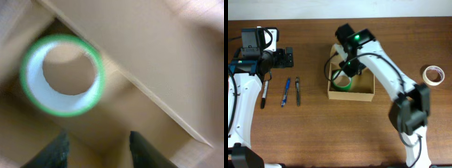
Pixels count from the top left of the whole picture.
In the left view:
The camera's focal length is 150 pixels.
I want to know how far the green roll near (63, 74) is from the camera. It's 20.0 cm away.
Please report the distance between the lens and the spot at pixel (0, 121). I'd say 15.3 cm.
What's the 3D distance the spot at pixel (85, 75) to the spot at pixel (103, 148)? Roughly 12.5 cm in a straight line.
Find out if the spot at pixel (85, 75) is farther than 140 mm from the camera yes
